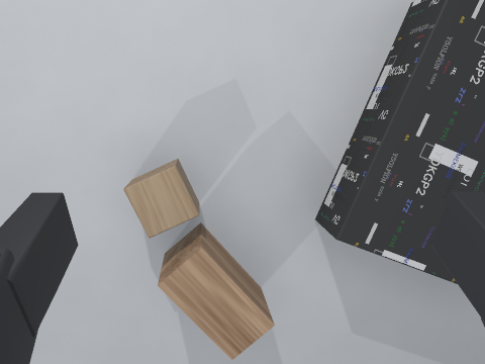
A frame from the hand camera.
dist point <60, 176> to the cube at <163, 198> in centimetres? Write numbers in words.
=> eight centimetres
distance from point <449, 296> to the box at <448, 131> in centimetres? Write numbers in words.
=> fourteen centimetres
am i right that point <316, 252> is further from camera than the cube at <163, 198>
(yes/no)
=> yes
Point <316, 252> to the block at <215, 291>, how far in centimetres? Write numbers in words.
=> nine centimetres
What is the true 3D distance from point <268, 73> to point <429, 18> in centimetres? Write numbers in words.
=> nine centimetres
